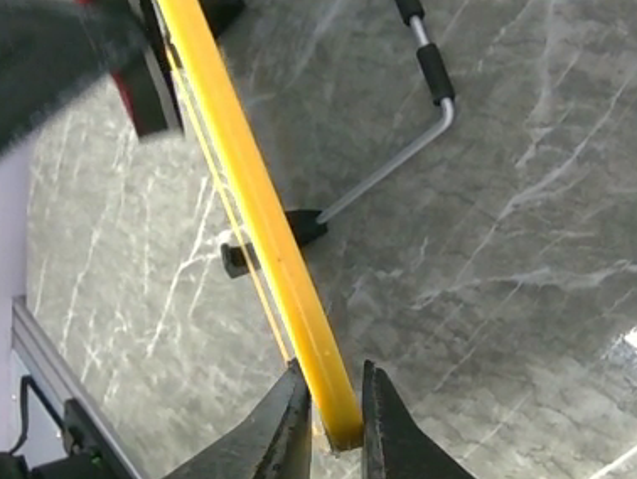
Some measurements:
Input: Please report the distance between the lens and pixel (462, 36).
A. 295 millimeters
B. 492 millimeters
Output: A.
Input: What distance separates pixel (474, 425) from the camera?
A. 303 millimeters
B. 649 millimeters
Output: A.
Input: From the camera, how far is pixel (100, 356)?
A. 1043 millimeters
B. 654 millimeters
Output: B.
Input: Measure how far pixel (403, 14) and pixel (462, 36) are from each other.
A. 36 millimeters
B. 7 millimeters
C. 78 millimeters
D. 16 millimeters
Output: A.
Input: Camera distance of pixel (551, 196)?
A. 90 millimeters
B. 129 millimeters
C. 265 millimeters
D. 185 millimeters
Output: C.
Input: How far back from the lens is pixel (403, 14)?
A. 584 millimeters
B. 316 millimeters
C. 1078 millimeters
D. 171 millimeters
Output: B.
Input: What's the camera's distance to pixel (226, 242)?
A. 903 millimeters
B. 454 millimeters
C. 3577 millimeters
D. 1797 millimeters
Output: B.
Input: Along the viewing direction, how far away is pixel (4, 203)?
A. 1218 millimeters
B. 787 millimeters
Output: B.
